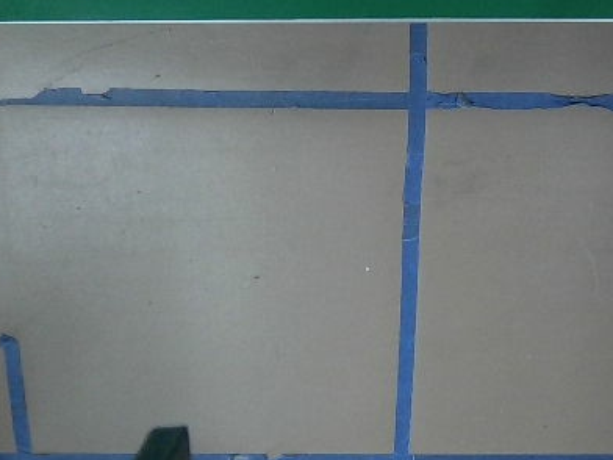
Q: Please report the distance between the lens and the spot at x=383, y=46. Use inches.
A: 15.6
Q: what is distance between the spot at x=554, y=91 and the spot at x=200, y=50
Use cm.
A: 20.2
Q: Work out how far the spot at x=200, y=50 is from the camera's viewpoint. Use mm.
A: 404
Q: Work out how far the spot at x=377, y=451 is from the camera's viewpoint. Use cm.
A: 48.5
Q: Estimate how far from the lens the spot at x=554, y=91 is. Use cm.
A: 40.0
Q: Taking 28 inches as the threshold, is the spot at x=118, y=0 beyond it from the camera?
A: Nope.
